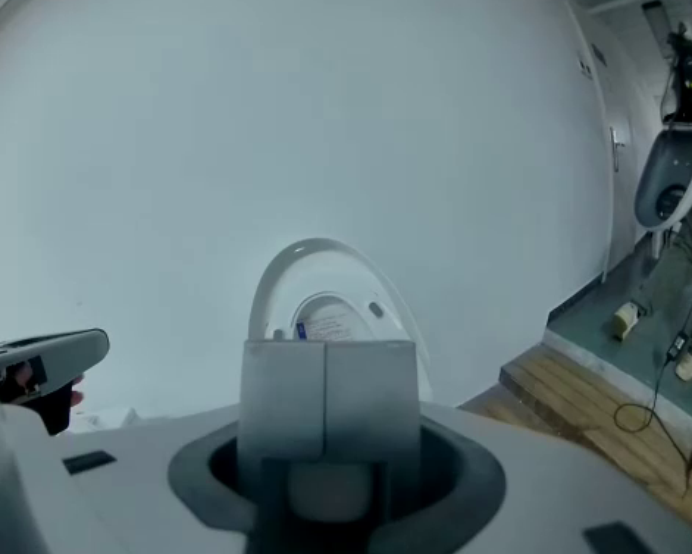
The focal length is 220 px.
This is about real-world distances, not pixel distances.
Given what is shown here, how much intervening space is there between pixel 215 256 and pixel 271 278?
16.4cm

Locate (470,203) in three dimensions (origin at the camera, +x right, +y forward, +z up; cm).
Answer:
(39.7, 64.4, 23.7)

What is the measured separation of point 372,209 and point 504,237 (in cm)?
53.1

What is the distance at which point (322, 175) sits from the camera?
51.9cm

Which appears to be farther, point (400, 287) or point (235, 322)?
point (400, 287)

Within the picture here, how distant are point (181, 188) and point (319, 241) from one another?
0.361 m

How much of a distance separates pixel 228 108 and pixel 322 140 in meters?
0.242

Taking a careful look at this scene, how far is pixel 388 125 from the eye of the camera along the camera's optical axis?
0.525 metres

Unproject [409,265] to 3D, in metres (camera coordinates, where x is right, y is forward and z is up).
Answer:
(0.185, 0.641, 0.035)

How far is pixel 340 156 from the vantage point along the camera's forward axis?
51.7 centimetres

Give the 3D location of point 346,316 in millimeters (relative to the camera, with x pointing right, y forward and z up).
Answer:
(0, 533, -97)

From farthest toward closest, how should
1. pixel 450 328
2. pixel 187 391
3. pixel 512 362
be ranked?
pixel 512 362, pixel 450 328, pixel 187 391

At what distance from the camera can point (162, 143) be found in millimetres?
398

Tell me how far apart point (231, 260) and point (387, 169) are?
0.461 m

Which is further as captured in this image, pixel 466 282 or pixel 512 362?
pixel 512 362

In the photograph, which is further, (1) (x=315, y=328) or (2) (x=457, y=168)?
(2) (x=457, y=168)

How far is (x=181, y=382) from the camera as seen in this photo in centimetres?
54.8

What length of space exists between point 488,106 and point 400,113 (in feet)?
1.187

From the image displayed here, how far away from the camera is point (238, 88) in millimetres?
414

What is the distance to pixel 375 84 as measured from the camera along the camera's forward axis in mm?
487

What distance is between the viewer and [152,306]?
480 mm

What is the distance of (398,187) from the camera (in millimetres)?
574

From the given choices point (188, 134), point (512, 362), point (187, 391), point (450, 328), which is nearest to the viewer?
point (188, 134)
